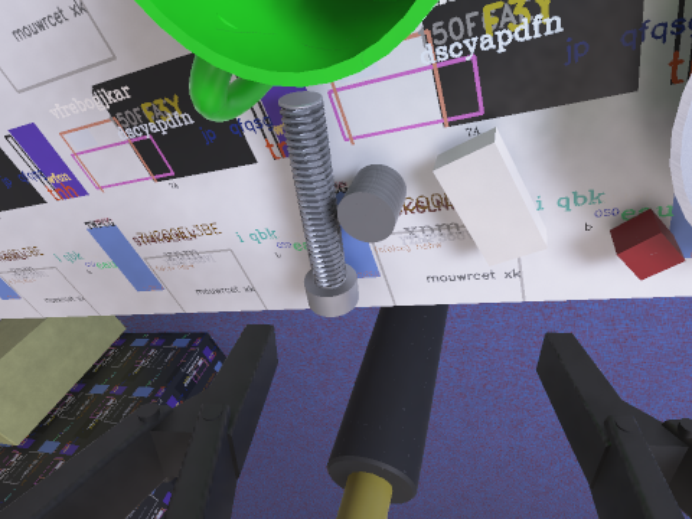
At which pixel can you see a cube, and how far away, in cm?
(646, 245), 17.0 cm

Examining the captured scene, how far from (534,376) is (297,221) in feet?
4.268

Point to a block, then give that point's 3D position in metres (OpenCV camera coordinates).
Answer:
(490, 198), at (0.065, -0.027, 0.182)

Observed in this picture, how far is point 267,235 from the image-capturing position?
10.32 inches

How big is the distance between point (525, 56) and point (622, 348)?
1.245 meters

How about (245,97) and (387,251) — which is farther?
(387,251)

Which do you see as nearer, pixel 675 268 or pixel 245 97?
pixel 245 97

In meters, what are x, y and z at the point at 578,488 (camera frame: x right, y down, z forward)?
(0.950, 0.930, 1.643)

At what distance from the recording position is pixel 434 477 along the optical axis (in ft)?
6.387

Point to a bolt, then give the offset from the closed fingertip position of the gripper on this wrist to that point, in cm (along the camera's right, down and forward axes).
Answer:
[317, 205], offset (-3.4, -5.5, 6.8)

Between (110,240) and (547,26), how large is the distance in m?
0.299

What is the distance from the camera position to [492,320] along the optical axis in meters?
1.212

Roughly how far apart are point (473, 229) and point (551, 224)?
0.131 feet

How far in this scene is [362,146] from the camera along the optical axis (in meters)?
0.204

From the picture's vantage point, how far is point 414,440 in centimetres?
40.2

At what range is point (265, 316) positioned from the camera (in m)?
1.532

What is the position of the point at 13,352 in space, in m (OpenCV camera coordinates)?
(-1.114, 0.313, 1.508)

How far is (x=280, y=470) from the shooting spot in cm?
242.9

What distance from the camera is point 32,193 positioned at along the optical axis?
306mm

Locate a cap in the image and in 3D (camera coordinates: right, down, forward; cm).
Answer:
(372, 203), at (1.2, -2.5, 18.9)
